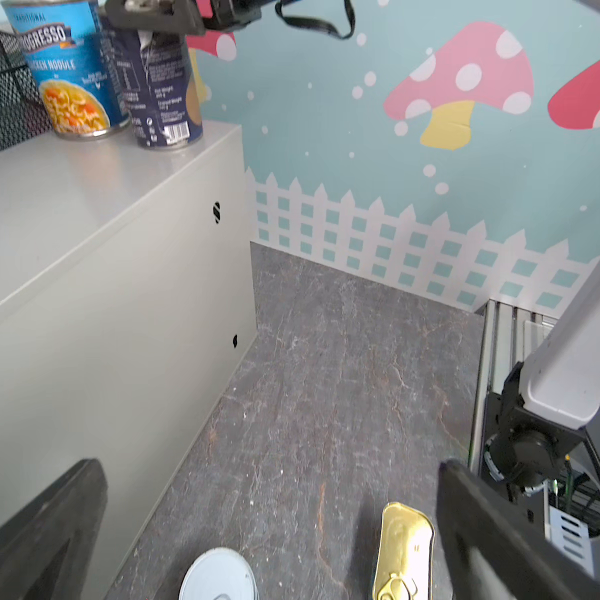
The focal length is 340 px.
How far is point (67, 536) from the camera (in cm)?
8.1
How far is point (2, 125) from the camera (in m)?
0.476
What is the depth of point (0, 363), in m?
0.201
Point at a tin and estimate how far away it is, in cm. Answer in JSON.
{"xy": [151, 57], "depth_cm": 28.6}
